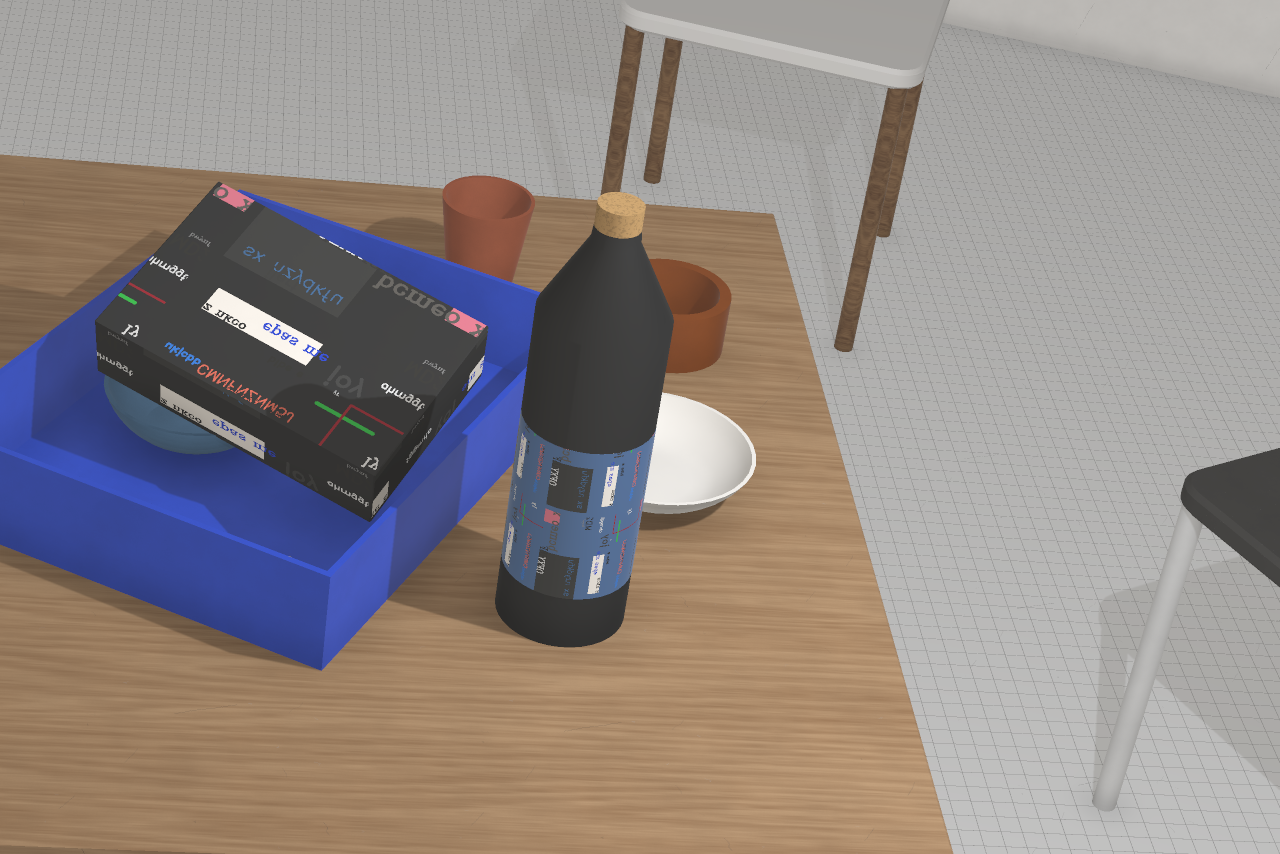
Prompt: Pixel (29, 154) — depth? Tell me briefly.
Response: Roughly 13.5 feet.

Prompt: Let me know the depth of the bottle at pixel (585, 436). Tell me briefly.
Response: Approximately 5.5 feet.

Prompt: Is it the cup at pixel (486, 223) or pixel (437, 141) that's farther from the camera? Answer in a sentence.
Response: The farther one is pixel (437, 141).

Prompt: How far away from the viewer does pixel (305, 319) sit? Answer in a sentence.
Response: It's about 6.1 feet away.

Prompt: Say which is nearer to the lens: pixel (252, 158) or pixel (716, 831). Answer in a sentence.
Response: Pixel (716, 831) is nearer.

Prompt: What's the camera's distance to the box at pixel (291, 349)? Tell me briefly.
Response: Around 6.0 feet.

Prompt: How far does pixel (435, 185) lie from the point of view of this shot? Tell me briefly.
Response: Depth: 13.8 feet.

